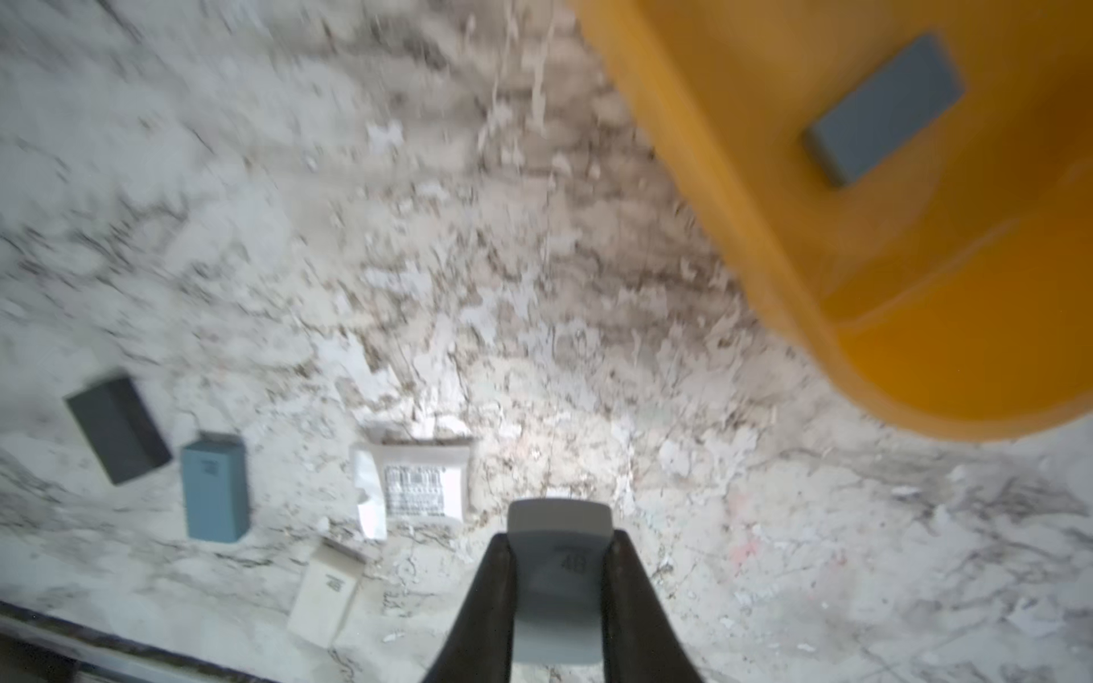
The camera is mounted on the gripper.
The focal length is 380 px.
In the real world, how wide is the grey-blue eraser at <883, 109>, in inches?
approx. 1.0 inches
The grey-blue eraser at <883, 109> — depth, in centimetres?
approx. 13.3 centimetres
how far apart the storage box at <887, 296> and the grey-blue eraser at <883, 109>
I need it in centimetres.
approx. 6.5 centimetres
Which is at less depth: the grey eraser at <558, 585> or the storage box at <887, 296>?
the grey eraser
